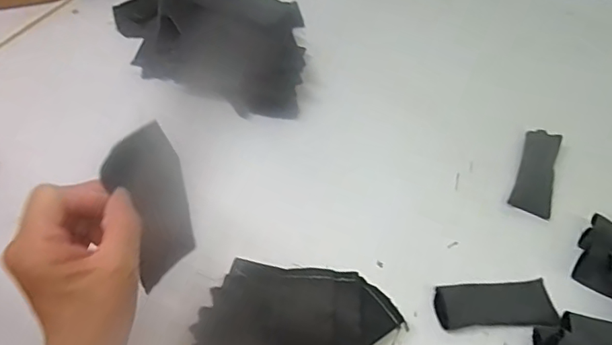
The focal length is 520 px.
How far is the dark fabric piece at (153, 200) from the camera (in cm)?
35.4
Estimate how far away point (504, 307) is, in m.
0.439
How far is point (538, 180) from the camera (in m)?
0.540
